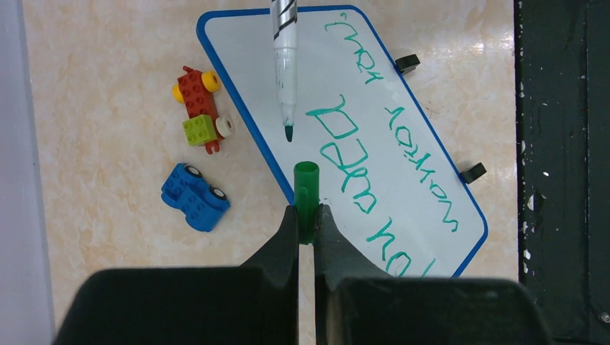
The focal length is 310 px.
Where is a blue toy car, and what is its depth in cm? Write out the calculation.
Position in the image: (189, 194)
Edge pixels: (182, 211), (207, 183)
Apparent size = sqrt((207 - 182)^2 + (211 - 183)^2) = 38 px
Physical size ≈ 4.9 cm
Depth = focal length * physical size / apparent size = 310 * 4.9 / 38 = 40.0 cm
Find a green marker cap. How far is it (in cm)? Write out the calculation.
Position in the image: (306, 168)
Edge pixels: (294, 203), (319, 203)
Apparent size = 319 - 294 = 25 px
Physical size ≈ 1.1 cm
Depth = focal length * physical size / apparent size = 310 * 1.1 / 25 = 13.6 cm
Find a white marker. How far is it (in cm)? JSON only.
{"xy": [283, 48], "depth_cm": 11.6}
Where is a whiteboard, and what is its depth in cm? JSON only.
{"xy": [407, 213], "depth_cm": 28.2}
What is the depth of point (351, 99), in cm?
29.7
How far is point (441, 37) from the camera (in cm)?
36.5
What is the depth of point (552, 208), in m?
0.349
